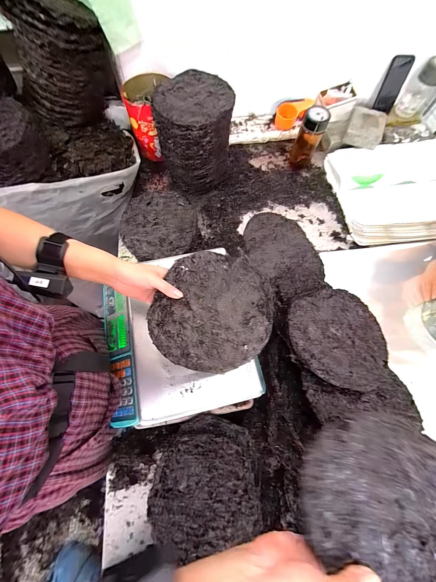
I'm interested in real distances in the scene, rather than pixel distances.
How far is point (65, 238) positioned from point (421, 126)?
4.176 ft

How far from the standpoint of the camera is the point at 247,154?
84.8 centimetres

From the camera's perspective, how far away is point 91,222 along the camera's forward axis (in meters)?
0.672

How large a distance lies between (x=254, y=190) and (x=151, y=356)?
65.1 cm

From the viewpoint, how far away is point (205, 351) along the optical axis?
333 mm

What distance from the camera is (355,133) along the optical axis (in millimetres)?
807

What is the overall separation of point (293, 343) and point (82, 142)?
81.5 cm

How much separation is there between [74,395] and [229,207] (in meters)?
0.668

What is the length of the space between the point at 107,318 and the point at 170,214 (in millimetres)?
312

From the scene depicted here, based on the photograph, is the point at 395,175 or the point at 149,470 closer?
the point at 149,470

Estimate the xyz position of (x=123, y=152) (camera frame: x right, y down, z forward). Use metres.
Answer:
(-0.299, -0.441, 0.709)

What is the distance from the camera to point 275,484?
502 millimetres

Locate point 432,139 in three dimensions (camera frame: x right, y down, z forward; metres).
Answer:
(0.824, -0.581, 0.857)

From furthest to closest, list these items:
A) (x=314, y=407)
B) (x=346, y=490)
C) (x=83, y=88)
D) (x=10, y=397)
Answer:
(x=83, y=88) > (x=314, y=407) > (x=346, y=490) > (x=10, y=397)

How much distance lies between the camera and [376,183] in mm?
784

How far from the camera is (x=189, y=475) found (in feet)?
1.444

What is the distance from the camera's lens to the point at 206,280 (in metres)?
0.389

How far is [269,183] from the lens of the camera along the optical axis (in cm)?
81.0

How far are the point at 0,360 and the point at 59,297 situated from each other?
0.438ft

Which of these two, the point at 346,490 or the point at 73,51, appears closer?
the point at 346,490

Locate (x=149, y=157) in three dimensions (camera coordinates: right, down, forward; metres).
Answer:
(-0.253, -0.492, 0.820)

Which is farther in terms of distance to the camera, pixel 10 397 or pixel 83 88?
pixel 83 88

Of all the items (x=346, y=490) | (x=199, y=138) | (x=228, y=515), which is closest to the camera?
(x=346, y=490)
